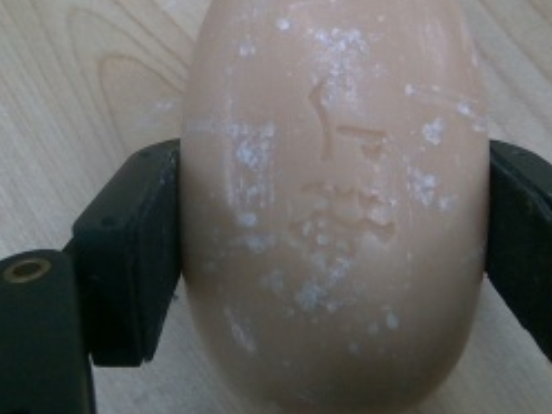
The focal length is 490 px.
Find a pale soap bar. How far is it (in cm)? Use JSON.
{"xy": [334, 139], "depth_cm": 7.0}
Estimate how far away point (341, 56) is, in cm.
7.2
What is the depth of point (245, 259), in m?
0.070
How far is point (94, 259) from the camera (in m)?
0.063
